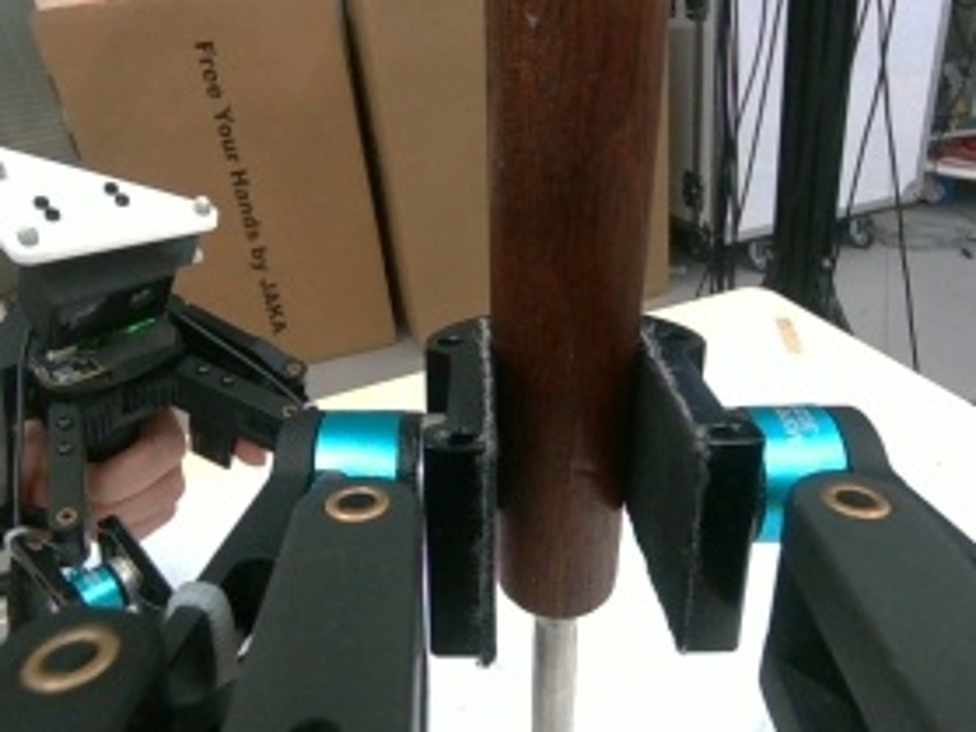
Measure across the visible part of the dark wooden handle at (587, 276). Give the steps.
True size ≈ 1.8 cm
Edges: (491, 276), (641, 276)
Size in the image = 641 - 491 = 150 px
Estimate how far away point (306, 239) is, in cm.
187.4
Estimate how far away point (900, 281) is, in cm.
214.2
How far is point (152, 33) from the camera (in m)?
1.576
